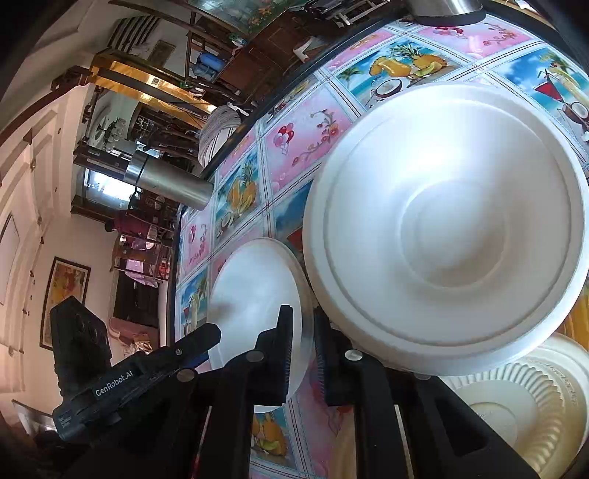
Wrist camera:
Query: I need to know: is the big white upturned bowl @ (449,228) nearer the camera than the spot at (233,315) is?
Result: Yes.
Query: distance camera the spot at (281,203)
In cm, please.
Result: About 24.5 centimetres.
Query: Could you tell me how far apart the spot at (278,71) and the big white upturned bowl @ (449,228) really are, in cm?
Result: About 204.7 centimetres.
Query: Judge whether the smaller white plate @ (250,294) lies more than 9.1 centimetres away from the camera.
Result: Yes.
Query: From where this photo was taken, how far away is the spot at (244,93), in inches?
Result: About 62.0 inches.
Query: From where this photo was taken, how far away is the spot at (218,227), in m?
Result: About 0.351 metres.
